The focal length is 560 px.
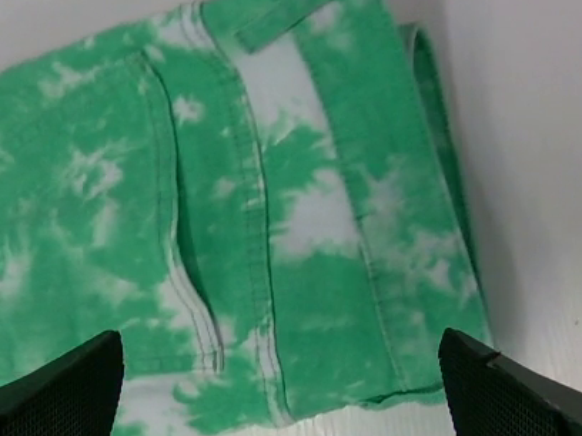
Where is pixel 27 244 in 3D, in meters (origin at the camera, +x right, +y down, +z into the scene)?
(-0.135, 0.014, 0.283)

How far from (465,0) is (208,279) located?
0.569 feet

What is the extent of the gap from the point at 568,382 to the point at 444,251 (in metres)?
0.08

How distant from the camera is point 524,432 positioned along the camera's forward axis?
95mm

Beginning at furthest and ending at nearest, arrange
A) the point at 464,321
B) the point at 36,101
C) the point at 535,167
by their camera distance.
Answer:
the point at 36,101
the point at 535,167
the point at 464,321

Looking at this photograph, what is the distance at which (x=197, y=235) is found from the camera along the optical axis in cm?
26.5

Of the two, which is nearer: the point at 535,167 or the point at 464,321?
the point at 464,321

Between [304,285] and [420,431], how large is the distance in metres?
0.09

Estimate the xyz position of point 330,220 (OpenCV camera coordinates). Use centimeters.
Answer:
(1.7, 0.1, 24.2)

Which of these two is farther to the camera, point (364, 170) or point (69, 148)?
point (69, 148)

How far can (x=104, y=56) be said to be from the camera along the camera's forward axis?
271mm

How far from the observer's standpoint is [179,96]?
0.861 ft

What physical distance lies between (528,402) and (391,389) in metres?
0.13

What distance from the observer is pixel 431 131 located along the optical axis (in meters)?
0.24

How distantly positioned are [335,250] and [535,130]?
0.10 meters

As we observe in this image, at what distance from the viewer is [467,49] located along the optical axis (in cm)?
26.0

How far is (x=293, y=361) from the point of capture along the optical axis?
233 mm

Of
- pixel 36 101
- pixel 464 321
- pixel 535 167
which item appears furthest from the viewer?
pixel 36 101

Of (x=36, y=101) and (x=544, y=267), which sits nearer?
(x=544, y=267)

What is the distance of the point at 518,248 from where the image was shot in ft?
0.81

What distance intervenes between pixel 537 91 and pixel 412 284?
104mm

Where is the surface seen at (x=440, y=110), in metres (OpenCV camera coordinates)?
(0.063, -0.045, 0.239)

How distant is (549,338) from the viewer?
23.8 centimetres
